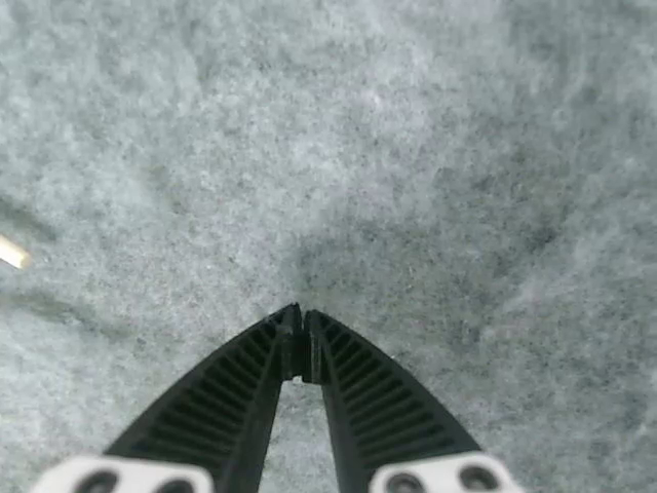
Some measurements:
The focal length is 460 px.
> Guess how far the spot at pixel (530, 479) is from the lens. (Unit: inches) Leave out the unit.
5.2
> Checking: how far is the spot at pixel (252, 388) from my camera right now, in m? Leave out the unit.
0.098
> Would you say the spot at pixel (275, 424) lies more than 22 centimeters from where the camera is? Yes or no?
no
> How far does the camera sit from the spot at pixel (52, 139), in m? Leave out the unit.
0.128
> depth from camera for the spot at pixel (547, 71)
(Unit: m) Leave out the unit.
0.122
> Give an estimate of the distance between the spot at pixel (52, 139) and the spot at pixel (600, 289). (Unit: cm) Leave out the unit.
15.5
